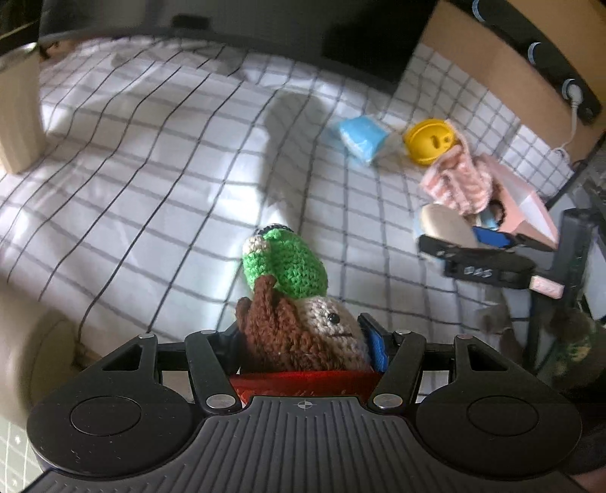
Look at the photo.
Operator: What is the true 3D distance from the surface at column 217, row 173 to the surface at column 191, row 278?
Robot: My estimate is 113 mm.
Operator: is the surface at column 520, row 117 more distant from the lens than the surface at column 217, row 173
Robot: yep
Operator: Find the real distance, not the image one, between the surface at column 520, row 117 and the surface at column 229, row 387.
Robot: They're about 710 mm apart.
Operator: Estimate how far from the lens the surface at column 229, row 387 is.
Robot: About 65 mm.
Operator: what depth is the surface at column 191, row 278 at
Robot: Close to 205 mm.
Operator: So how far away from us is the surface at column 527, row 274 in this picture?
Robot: It's about 180 mm away.
